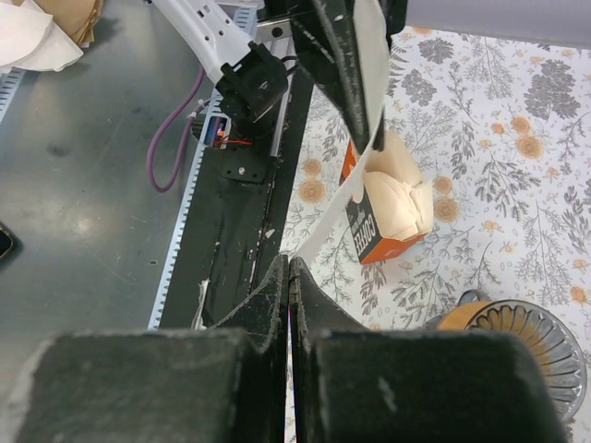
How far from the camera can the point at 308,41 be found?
188 millimetres

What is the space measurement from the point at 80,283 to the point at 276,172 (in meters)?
0.326

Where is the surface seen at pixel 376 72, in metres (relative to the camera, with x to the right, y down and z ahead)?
(0.034, -0.061, 0.147)

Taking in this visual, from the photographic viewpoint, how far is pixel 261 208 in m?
0.542

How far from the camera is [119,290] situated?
19.83 inches

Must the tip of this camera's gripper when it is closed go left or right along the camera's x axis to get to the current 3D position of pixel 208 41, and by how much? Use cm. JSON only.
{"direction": "left", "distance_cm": 10.0}

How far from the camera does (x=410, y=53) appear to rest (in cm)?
63.2

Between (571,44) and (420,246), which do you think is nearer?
(420,246)

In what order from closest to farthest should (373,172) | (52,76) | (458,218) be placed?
(373,172) < (458,218) < (52,76)

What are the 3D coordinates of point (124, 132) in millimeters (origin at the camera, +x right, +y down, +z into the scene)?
(-276, -147, 584)

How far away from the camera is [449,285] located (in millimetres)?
503

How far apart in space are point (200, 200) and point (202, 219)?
3.0 cm

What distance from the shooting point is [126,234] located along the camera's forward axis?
52.9cm

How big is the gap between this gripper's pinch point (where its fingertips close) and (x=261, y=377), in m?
0.102

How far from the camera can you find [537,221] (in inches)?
20.89

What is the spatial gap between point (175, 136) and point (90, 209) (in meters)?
0.172

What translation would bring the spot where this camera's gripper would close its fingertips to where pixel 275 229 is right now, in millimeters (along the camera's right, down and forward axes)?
(-25, -8, 389)

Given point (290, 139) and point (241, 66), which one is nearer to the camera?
point (241, 66)

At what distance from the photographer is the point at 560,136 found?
575 mm

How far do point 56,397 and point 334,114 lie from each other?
601 millimetres

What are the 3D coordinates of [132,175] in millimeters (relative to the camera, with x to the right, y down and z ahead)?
(-251, -73, 560)

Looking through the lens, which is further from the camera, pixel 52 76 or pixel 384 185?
pixel 52 76

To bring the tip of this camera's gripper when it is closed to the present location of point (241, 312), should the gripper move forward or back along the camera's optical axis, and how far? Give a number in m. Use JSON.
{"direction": "back", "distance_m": 0.059}

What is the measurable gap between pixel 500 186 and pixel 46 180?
70.2cm

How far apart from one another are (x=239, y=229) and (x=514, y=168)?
43.5cm

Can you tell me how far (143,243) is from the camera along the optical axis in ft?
1.722

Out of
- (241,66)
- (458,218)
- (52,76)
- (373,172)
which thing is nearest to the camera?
(241,66)
